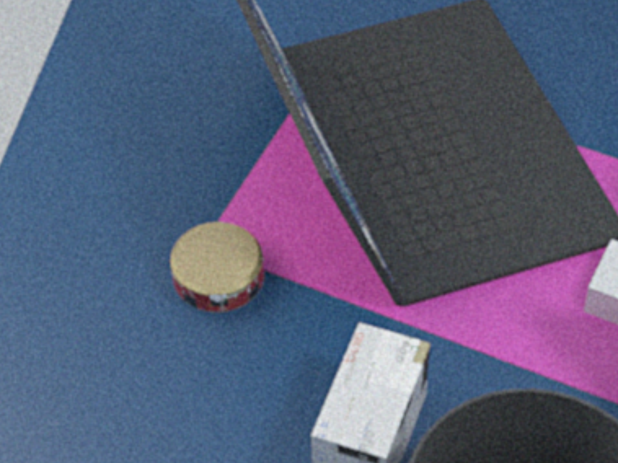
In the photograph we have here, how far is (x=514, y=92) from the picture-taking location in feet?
5.19

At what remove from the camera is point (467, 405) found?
1.23m

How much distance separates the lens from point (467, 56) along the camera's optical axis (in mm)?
1615

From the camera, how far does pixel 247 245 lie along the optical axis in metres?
1.43

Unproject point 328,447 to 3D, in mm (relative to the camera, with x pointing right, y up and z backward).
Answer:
(16, -176, -1257)

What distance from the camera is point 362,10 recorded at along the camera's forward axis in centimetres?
167.9

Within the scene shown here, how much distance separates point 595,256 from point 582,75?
0.24m

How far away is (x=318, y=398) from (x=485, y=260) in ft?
0.70

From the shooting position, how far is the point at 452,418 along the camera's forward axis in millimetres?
1228

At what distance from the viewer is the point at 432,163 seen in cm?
152.0

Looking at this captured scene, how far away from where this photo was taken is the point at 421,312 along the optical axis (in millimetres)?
1424

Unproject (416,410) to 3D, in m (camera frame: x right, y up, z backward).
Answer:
(0.093, -0.154, -1.335)
